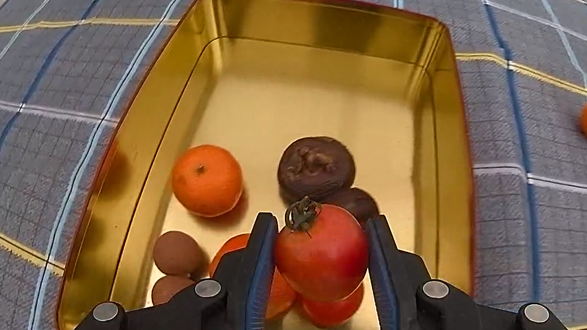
Input: Give me the width of the red tomato at x=323, y=243, please. [centimeters] Reply in plain English.
Output: The red tomato at x=323, y=243 is approximately 2.9 cm in width.
Input: Find the real distance, not the image one, between the gold tin tray at x=254, y=72 and the dark brown fruit at x=316, y=168. [centimeters] Reply in plain English.
Output: A string stretched from the gold tin tray at x=254, y=72 to the dark brown fruit at x=316, y=168 would measure 10.2 cm.
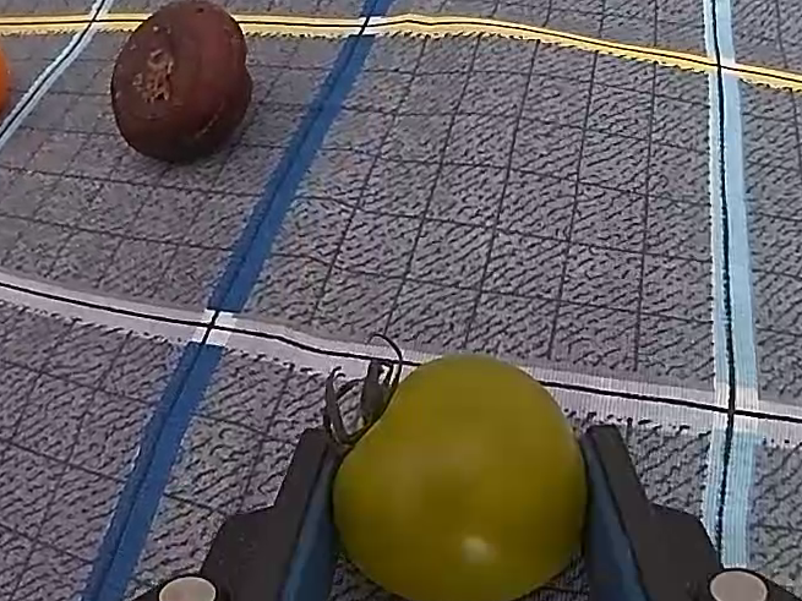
Input: Give me the width of the green tomato at x=458, y=501, please. [centimeters] Reply in plain English.
Output: The green tomato at x=458, y=501 is approximately 3.4 cm in width.
Input: Find the real distance, not the image one, between the dark brown fruit at x=179, y=87 and the green tomato at x=458, y=501. [centimeters] Reply in plain English.
Output: A string stretched from the dark brown fruit at x=179, y=87 to the green tomato at x=458, y=501 would measure 12.5 cm.
